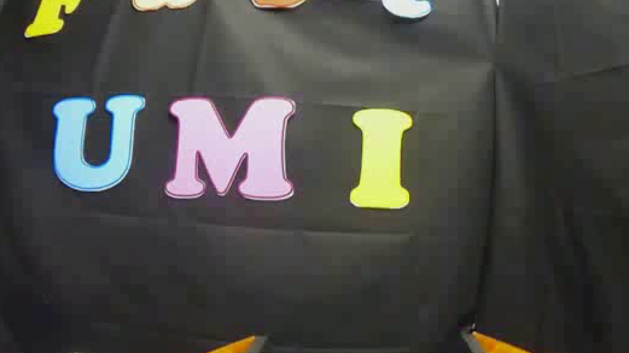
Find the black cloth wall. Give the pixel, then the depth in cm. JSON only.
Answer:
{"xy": [242, 266], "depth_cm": 106.7}

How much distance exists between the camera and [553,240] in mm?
826

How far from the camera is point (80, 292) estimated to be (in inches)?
41.47

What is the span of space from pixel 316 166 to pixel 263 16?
0.56 meters

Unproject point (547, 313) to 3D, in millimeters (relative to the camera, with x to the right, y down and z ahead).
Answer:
(578, 415, 803)

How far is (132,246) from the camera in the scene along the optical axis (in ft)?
3.49

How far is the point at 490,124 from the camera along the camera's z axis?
3.559 ft

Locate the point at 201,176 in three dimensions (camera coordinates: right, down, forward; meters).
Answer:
(-0.324, 0.002, 1.075)

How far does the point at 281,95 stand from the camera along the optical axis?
42.76 inches

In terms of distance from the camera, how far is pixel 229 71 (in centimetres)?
108.7

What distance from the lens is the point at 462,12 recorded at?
3.608 ft

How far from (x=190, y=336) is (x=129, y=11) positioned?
1212mm

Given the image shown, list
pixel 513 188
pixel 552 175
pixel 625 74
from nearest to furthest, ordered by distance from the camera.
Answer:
pixel 625 74
pixel 552 175
pixel 513 188

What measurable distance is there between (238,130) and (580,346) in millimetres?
1110

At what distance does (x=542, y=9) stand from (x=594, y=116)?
42.2 cm

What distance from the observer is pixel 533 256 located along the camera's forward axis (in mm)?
890

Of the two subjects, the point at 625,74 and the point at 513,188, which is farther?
the point at 513,188

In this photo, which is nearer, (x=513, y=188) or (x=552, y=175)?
(x=552, y=175)
